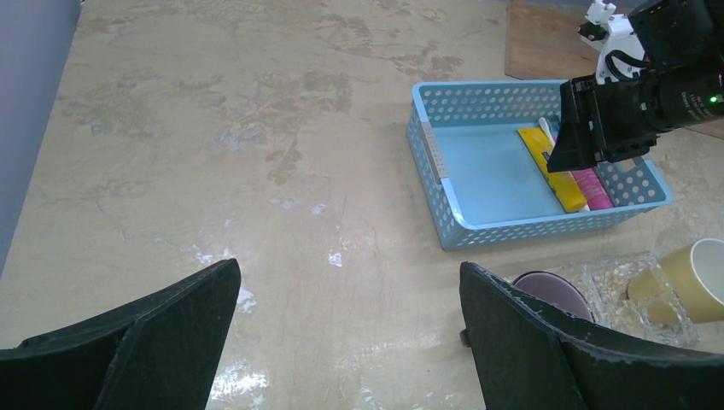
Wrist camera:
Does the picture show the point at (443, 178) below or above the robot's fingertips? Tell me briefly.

In the picture, the point at (443, 178) is above the robot's fingertips.

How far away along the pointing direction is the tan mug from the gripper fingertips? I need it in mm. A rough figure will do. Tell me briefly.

126 mm forward.

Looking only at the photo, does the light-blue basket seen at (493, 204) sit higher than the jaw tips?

Yes.

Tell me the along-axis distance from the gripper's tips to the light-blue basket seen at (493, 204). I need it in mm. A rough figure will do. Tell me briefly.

I'd say 256 mm.

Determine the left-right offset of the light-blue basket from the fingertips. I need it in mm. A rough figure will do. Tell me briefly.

It's 180 mm to the right.

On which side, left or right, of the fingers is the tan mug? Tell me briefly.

right

